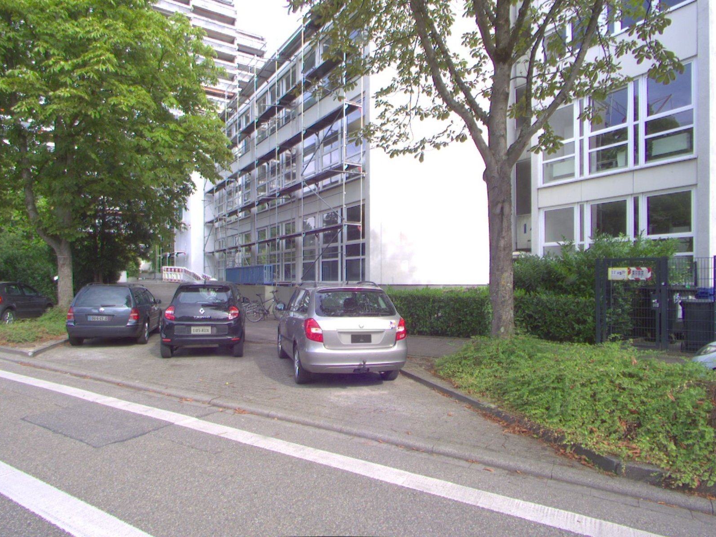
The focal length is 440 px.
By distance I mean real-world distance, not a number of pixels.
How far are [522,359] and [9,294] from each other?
608 inches

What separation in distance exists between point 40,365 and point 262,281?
11.9 m

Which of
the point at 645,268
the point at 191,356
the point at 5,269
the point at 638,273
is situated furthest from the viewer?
the point at 5,269

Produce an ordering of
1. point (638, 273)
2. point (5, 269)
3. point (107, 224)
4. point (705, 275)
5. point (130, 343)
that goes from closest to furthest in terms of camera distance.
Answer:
point (638, 273), point (130, 343), point (705, 275), point (107, 224), point (5, 269)

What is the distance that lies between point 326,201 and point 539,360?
12798mm

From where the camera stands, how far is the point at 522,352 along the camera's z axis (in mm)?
6421

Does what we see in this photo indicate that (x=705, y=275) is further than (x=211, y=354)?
Yes

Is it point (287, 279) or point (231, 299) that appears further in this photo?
point (287, 279)

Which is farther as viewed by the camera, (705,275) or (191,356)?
(705,275)

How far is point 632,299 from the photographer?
1151 cm

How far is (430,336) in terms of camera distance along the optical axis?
1209 cm

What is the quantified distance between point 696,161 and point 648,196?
1.53m

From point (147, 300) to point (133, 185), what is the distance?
9205 mm

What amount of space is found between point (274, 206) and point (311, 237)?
421 cm

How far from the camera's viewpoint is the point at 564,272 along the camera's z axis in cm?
1105

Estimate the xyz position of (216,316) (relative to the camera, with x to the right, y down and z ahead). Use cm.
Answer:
(-283, 93, 861)

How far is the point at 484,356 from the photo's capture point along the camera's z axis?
255 inches

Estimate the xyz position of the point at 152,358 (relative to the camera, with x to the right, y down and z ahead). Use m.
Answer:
(-4.11, 1.73, 8.49)

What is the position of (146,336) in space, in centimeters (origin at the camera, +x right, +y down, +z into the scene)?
(-521, 160, 1047)

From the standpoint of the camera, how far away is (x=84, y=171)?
47.4 feet

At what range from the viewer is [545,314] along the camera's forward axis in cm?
1049

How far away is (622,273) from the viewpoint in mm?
9771

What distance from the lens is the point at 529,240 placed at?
19.2m
